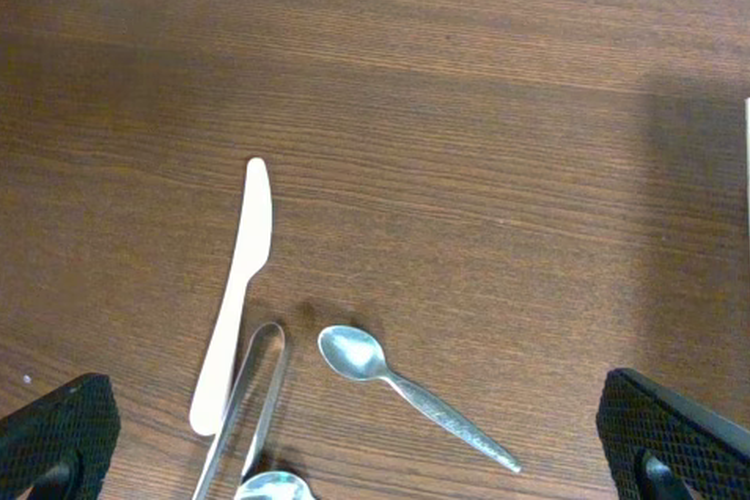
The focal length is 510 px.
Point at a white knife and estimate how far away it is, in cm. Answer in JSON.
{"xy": [253, 241], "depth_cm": 33.8}
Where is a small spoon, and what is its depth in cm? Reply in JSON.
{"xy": [348, 345], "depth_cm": 30.6}
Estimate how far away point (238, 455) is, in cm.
30.2
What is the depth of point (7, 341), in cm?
34.2
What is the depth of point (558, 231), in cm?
31.7
